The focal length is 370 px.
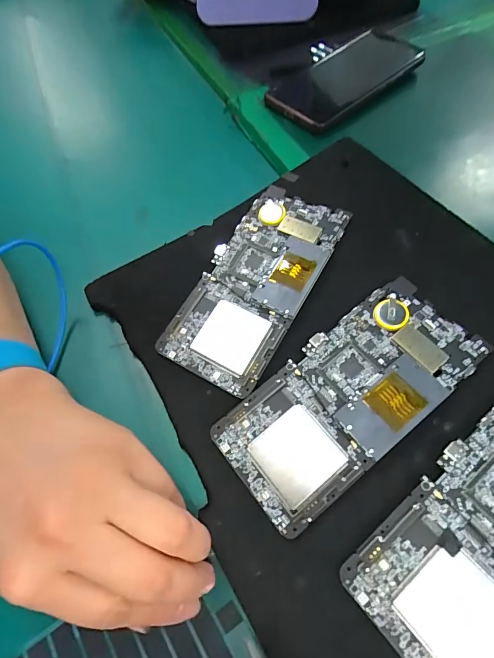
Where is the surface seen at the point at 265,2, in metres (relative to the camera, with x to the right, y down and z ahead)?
(0.019, -0.327, 0.368)

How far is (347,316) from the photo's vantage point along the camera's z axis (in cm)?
23.0

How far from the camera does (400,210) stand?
25.7cm

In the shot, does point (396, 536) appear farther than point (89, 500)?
Yes

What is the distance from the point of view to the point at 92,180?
35.52 inches

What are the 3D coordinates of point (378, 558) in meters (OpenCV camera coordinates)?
(0.064, 0.112, 0.178)

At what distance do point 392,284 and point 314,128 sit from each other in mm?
172

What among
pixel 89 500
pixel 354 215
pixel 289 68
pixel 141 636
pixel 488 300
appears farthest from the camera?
pixel 289 68

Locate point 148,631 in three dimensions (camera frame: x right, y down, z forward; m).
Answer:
(-0.048, 0.147, 0.178)

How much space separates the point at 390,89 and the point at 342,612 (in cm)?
41.4

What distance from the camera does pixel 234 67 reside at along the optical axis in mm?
376

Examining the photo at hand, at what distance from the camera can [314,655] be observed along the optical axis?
169mm

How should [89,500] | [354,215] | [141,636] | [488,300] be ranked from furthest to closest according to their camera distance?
[354,215], [488,300], [141,636], [89,500]

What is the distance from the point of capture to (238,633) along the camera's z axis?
0.181m

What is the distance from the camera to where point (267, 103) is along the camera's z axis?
1.112 ft

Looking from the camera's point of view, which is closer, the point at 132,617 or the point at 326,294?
the point at 132,617

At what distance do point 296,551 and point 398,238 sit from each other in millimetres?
202

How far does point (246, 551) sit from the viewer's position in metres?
0.190

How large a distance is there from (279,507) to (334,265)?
156mm

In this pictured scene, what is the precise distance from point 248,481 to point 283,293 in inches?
4.62

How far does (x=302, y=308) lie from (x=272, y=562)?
0.145m

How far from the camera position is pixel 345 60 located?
37.2cm

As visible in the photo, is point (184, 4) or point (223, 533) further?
point (184, 4)
